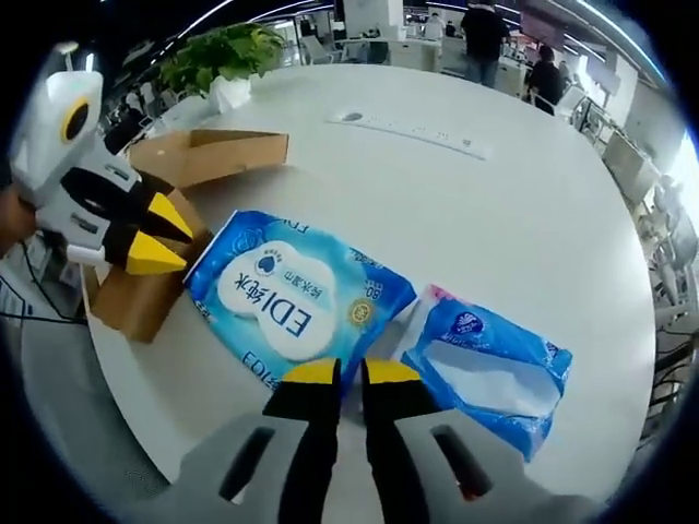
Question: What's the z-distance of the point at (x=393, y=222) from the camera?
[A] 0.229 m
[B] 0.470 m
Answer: [A] 0.229 m

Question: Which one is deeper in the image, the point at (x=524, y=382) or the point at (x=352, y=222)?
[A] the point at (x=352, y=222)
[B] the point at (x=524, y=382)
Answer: [A] the point at (x=352, y=222)

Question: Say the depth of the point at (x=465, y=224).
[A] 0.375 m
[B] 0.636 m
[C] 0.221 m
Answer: [C] 0.221 m

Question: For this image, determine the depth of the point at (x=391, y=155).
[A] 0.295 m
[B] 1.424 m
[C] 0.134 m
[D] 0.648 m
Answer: [A] 0.295 m

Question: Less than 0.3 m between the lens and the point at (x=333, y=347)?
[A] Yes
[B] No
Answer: [A] Yes

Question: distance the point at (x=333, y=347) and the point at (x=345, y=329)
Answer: 0.014 m.

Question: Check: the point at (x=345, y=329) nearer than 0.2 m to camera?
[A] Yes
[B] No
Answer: [A] Yes

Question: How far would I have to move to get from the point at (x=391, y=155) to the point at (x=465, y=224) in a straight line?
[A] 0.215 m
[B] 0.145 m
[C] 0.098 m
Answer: [B] 0.145 m

